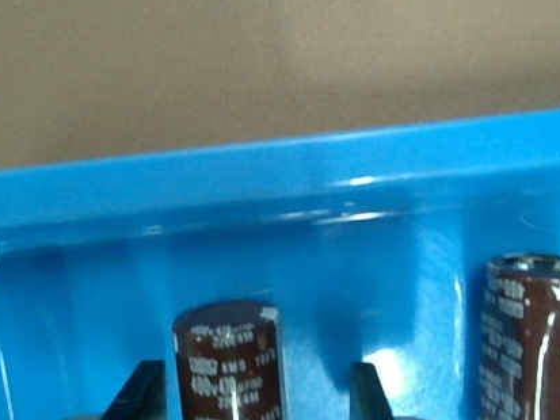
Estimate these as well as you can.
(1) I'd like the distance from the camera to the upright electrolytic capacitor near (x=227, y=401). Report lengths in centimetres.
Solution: It's roughly 12.6 cm from the lens.
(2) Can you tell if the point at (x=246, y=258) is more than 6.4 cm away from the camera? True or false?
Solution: True.
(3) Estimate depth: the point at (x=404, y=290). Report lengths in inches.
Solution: Depth: 6.2 in.
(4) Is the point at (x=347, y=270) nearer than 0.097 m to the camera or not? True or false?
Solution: False.
